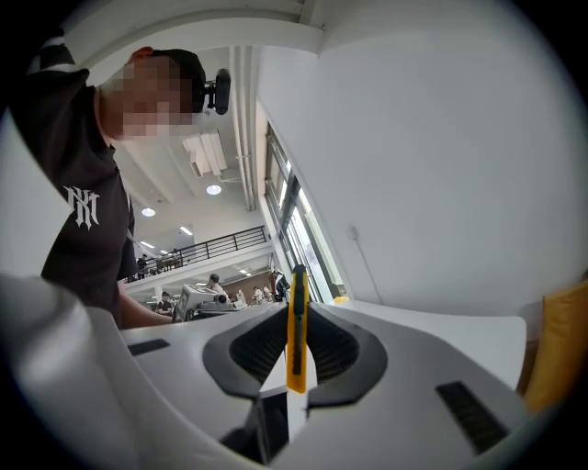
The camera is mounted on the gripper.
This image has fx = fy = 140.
The depth of pixel (253, 280) is 24.5 feet.
From the viewpoint of this photo, pixel (284, 266) is 14.9 feet away.
The camera sees pixel (236, 167) at a depth of 15.0 feet.
From the look of it, pixel (219, 221) is 18.2 feet from the camera.
Ranking pixel (215, 198) and pixel (335, 125) by depth, the farther comes out as pixel (215, 198).
The distance from the camera to pixel (170, 204) is 16.7 feet.
